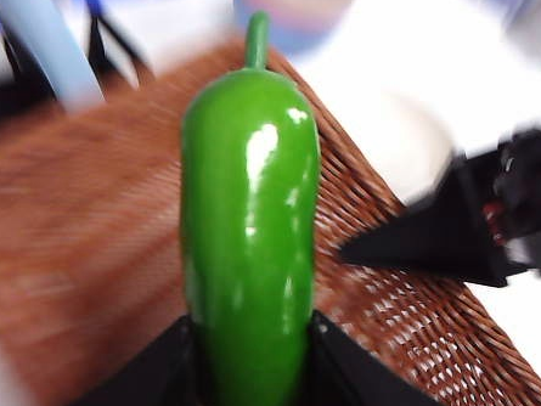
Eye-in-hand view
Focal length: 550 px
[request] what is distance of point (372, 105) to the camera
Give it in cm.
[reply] 65 centimetres
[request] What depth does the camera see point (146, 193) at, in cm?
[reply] 36 centimetres
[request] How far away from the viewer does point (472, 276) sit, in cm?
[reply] 28 centimetres
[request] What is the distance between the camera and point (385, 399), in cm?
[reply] 9 centimetres
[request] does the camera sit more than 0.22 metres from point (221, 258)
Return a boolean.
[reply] false
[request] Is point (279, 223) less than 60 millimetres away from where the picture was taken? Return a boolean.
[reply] false
